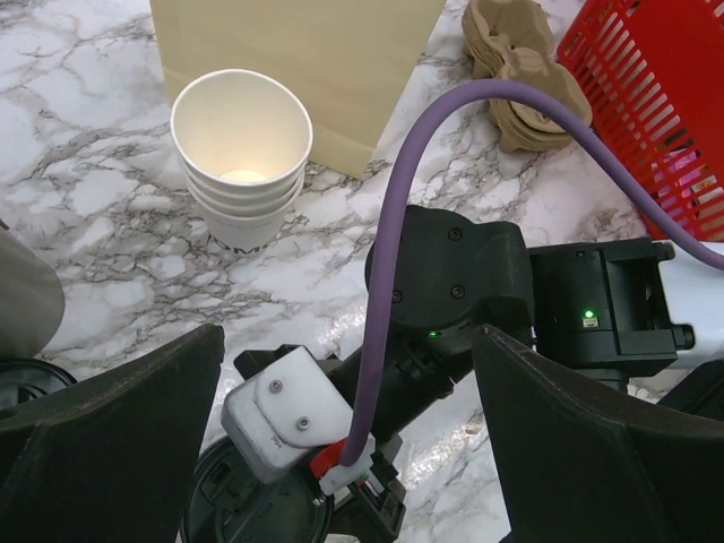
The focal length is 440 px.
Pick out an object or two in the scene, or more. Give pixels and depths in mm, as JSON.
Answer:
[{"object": "lid", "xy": [243, 509], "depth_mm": 254}]

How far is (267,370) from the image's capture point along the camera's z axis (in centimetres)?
19.4

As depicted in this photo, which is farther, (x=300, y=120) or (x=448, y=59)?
(x=448, y=59)

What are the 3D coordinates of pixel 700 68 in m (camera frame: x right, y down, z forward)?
(0.359, -0.223, 0.469)

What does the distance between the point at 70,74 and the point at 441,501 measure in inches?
21.48

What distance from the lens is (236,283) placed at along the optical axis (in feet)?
1.355

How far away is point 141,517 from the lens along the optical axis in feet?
0.313

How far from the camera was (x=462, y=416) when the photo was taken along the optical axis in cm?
42.7

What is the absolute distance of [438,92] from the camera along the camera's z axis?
1.830 ft

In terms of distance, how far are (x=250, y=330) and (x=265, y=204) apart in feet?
0.467

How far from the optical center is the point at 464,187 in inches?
20.46

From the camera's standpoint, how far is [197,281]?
404 mm

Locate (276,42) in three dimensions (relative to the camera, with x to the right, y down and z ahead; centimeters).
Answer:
(-7.0, -18.6, 34.8)

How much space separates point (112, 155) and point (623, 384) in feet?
1.500

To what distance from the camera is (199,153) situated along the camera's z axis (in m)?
0.328

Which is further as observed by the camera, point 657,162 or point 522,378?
point 657,162

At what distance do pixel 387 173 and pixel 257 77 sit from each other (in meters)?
0.222

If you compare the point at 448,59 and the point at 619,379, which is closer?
the point at 619,379
